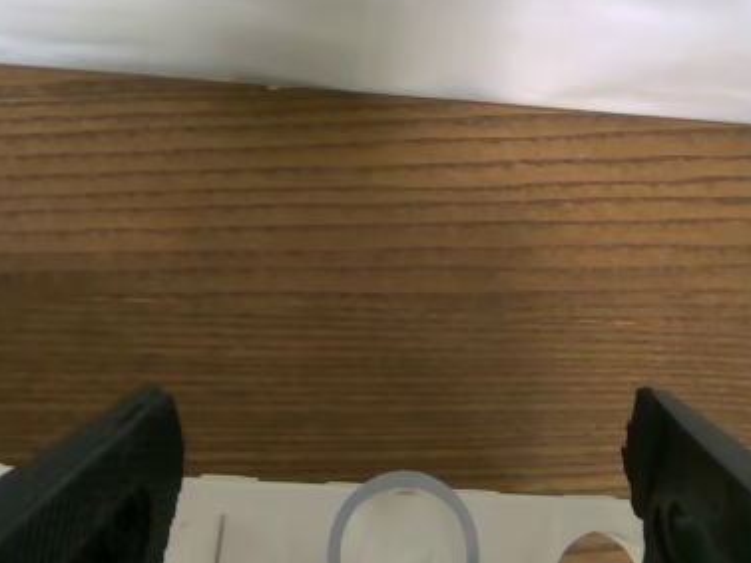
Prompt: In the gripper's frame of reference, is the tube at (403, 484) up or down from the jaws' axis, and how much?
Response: Down 3.3 in.

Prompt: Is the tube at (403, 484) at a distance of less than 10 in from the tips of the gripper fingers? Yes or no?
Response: Yes.

